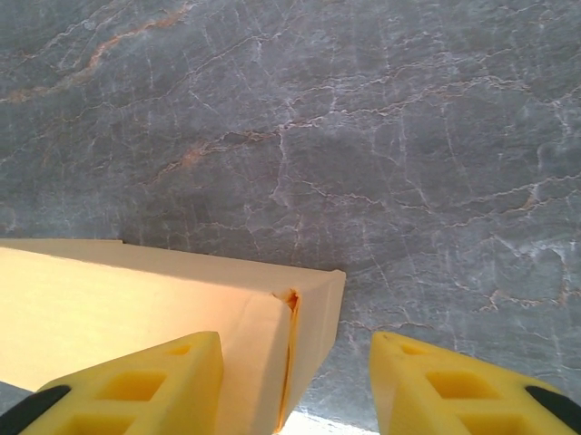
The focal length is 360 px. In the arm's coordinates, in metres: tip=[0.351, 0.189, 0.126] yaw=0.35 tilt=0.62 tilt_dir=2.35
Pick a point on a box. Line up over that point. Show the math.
Box: at (136, 299)
Where the gripper would land: (315, 329)
Offset right in the image: about -0.055 m
Offset up in the image: about 0.009 m
Image right, in the arm's axes = (cos(yaw), sin(yaw)) = (cos(0.35), sin(0.35)) = (0.939, 0.343)
Image up, in the arm's axes = (-sin(yaw), cos(yaw)) = (-0.343, 0.939)
Move = offset right * image right + offset up * image up = -0.055 * (0.939, 0.343) + 0.009 * (-0.343, 0.939) = (-0.055, -0.010) m
New position = tip + move = (0.351, 0.189) + (-0.055, -0.010) = (0.296, 0.179) m
Distance to move = sqrt((-0.055)^2 + (-0.010)^2) = 0.056 m
Already lined up (within 0.02 m)? 0.056 >= 0.02, so no
